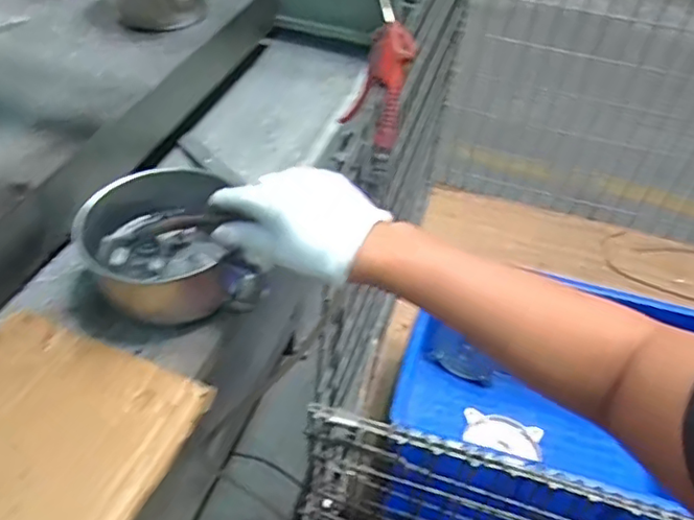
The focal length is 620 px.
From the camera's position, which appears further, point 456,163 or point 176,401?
point 456,163

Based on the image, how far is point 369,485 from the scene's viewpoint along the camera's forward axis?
975 millimetres

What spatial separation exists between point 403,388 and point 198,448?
431mm

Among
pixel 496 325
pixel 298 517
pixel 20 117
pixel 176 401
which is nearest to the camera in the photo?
pixel 496 325

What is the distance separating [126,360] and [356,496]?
1.969 feet

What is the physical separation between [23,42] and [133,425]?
562mm

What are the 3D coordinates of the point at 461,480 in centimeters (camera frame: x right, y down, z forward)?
(15.9, 30.7, 88.4)

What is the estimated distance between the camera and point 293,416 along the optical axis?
4.279ft

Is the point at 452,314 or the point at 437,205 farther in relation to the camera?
the point at 437,205

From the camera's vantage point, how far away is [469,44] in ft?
4.71

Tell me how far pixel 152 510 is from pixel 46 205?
556mm

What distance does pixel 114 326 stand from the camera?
21.65 inches

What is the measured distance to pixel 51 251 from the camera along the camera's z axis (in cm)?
61.8

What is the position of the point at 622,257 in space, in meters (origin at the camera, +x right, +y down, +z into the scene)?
(0.685, -0.007, 1.579)

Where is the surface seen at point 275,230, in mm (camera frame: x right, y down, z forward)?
(-52, -22, 452)

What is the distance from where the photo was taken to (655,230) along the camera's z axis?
1631 millimetres

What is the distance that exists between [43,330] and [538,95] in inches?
49.97

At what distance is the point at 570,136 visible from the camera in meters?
1.55

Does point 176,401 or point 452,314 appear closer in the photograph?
point 452,314

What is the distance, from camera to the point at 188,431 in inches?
18.83

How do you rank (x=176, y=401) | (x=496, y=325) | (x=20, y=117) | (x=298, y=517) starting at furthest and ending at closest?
(x=298, y=517) → (x=20, y=117) → (x=176, y=401) → (x=496, y=325)

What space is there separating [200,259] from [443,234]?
1.02 metres

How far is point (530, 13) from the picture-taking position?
1.37 m
